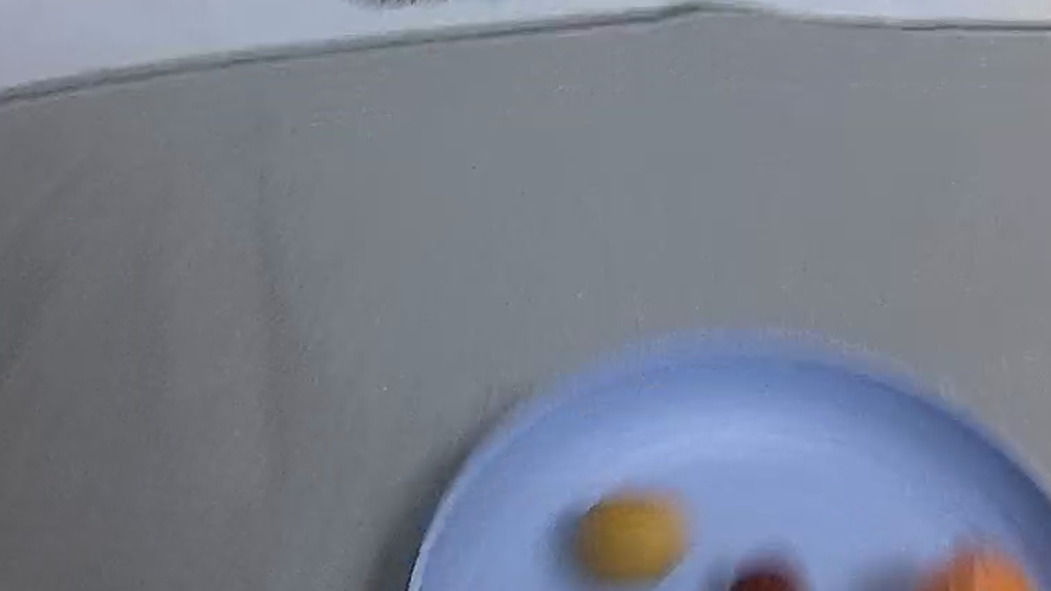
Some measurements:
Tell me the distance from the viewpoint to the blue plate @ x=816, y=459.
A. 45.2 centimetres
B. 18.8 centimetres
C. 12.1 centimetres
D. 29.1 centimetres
D

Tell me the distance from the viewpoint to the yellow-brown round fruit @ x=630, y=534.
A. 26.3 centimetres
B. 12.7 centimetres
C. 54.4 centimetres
A

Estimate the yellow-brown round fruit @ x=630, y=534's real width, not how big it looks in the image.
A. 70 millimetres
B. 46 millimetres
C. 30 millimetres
C

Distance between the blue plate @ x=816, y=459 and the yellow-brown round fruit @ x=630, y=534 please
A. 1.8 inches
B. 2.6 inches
B

